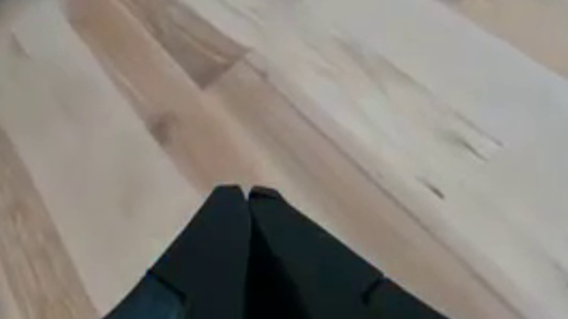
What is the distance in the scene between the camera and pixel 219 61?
1.479ft

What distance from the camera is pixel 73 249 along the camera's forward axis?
0.428 meters

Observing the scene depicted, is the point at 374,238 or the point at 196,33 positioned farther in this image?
the point at 196,33

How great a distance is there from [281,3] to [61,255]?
21.5 cm

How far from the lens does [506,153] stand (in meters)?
0.344

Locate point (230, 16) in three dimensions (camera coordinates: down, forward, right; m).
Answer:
(-0.098, 0.467, -0.037)

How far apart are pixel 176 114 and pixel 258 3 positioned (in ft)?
0.307

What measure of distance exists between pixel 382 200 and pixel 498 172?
0.055 meters

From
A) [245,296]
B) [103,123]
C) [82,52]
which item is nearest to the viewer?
[245,296]

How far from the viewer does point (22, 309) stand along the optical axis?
16.60 inches

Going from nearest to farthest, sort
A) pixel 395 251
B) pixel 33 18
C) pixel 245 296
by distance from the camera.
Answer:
pixel 245 296 → pixel 395 251 → pixel 33 18

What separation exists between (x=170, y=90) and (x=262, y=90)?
0.232 ft

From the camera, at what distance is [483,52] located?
1.228ft

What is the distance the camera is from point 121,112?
46.7 cm

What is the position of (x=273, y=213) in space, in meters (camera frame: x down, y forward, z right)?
(0.007, 0.097, -0.002)

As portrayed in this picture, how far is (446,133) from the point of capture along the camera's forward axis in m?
0.361

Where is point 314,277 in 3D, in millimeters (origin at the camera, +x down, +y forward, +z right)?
(12, 77, 3)

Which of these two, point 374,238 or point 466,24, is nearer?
point 374,238

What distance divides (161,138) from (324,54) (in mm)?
115

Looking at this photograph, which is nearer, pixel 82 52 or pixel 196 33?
pixel 196 33

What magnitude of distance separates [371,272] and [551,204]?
26.8 centimetres

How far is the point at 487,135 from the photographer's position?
35.2cm

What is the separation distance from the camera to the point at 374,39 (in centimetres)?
40.8
